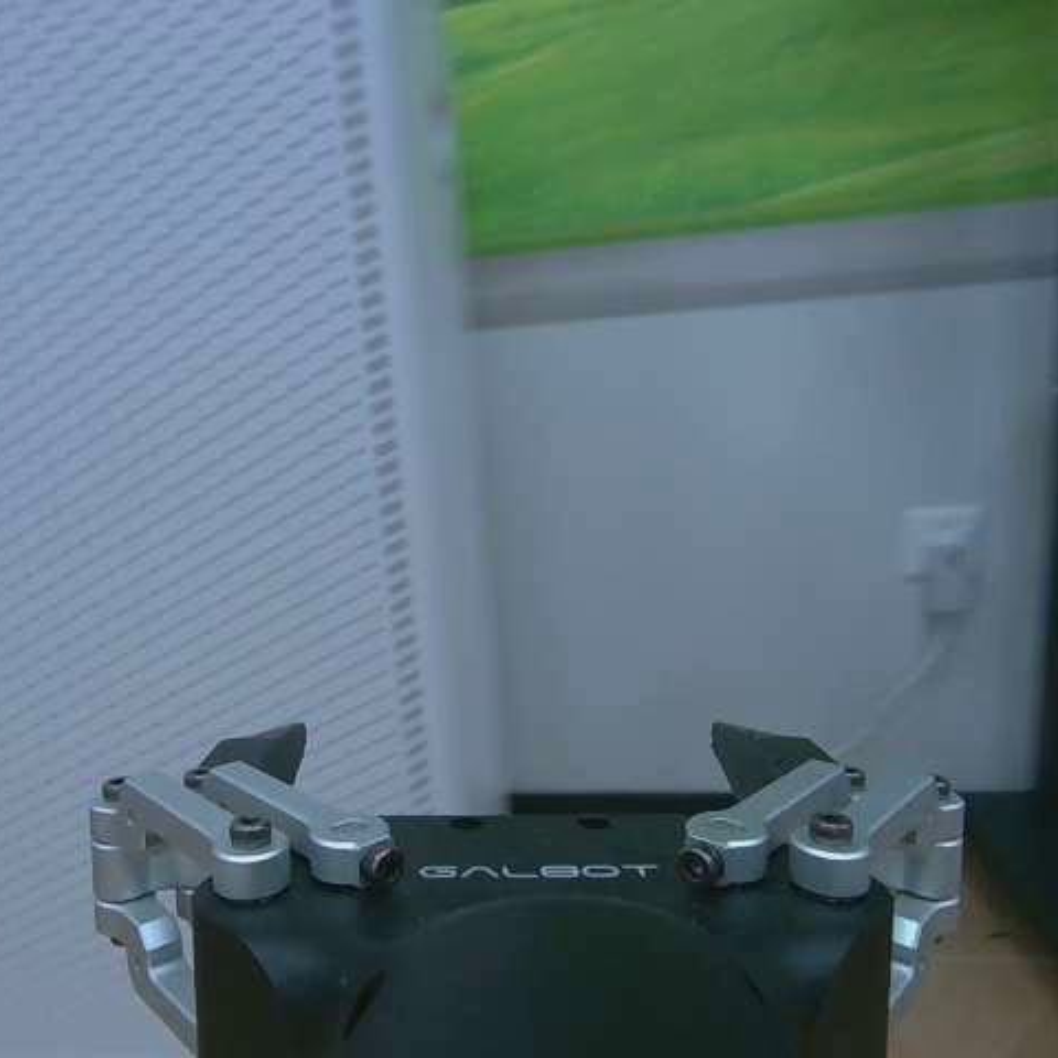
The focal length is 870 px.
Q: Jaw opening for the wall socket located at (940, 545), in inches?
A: 3.6 in
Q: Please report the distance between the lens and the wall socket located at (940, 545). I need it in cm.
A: 103.5 cm
